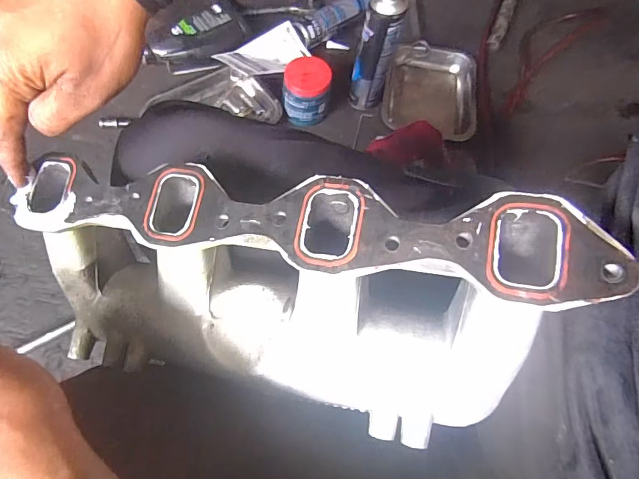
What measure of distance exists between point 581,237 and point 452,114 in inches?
31.74

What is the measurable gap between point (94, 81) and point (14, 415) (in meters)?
0.19

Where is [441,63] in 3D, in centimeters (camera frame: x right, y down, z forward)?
(26.9, -39.1, 99.9)

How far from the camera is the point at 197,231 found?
27.5 centimetres

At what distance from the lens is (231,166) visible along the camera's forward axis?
12.81 inches

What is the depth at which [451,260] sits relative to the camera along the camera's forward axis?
0.24m

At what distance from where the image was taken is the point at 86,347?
0.34 meters

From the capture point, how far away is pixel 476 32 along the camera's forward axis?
3.494 ft

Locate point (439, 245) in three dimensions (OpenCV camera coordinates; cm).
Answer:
(6.5, 0.3, 24.6)

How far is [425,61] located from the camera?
1001 mm

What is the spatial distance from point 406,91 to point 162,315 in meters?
0.83

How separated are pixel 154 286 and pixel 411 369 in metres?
0.19

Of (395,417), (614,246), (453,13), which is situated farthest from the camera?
(453,13)

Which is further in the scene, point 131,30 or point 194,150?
point 194,150

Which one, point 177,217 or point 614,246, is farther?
point 177,217

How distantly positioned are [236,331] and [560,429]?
0.677ft

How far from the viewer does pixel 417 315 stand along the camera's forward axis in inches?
11.77

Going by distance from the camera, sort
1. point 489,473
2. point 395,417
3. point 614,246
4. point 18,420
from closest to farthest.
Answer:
point 18,420 < point 614,246 < point 395,417 < point 489,473

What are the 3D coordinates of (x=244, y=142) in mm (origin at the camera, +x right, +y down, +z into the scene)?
(-59, -75, 337)

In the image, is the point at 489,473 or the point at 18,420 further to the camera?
the point at 489,473

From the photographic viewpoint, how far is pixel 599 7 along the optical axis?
3.625 ft

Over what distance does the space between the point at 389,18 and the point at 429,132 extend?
21.5 cm

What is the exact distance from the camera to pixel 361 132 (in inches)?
37.23
